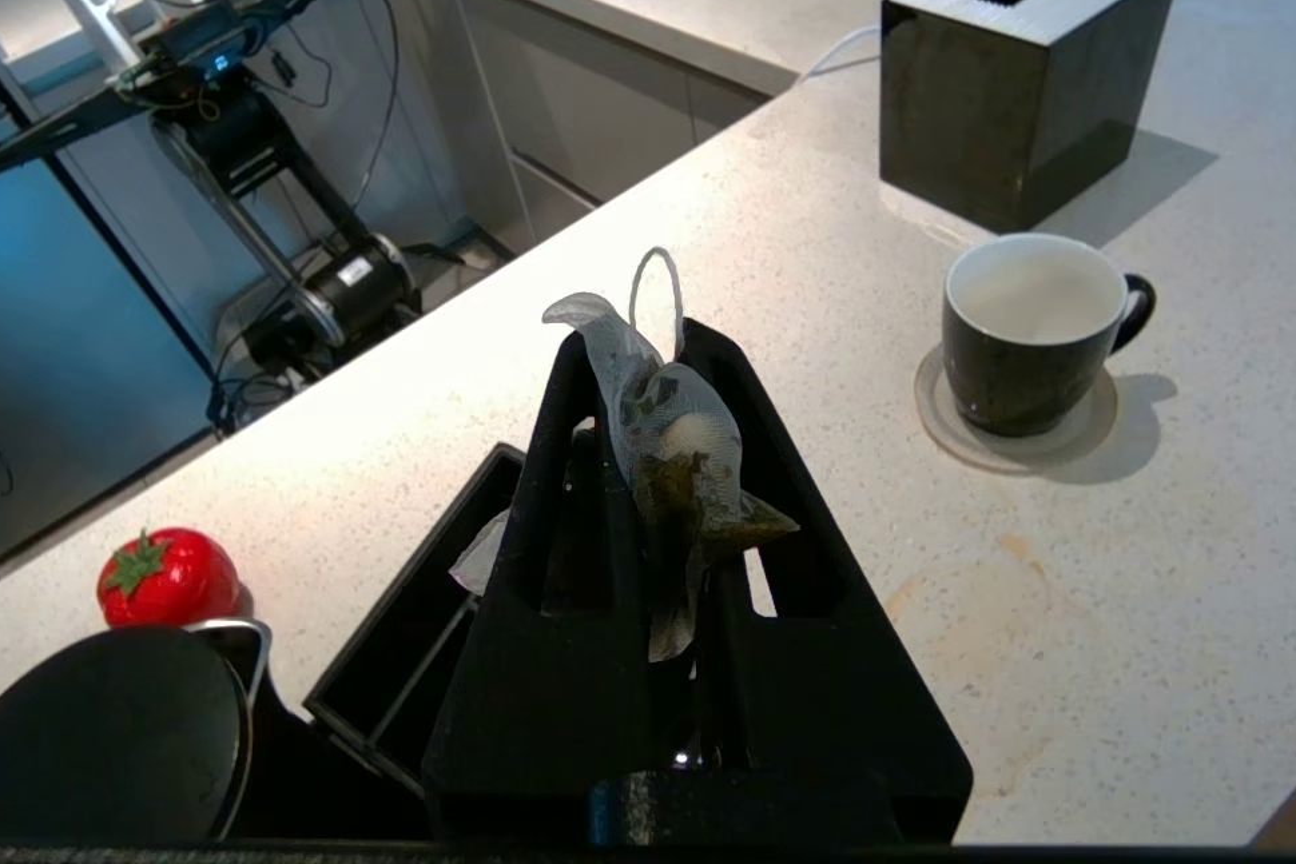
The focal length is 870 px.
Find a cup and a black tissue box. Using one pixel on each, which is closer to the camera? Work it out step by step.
Cup: pixel (1038, 311), depth ≈ 46.7 cm
Black tissue box: pixel (1021, 34), depth ≈ 52.3 cm
Comparison: 46.7 < 52.3
Answer: cup
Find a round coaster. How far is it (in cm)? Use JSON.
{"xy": [1009, 454], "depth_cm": 51.0}
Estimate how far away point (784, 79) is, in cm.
84.0
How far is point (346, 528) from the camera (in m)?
0.58
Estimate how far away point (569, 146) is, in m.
1.35
